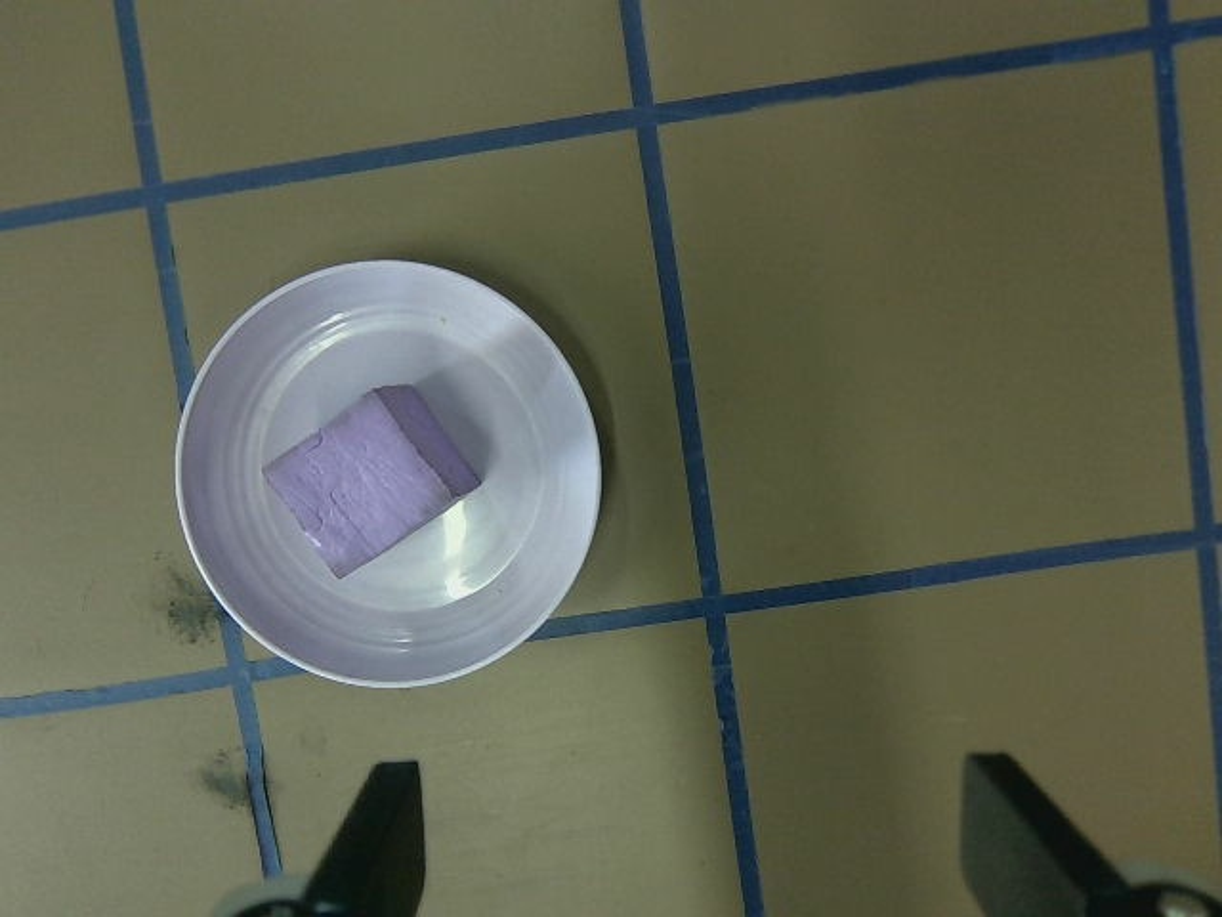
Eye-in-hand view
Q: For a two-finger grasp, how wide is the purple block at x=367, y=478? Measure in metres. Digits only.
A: 0.078
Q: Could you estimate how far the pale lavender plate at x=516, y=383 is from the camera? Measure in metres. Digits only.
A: 0.423
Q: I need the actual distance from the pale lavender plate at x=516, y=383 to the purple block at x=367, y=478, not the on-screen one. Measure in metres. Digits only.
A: 0.083
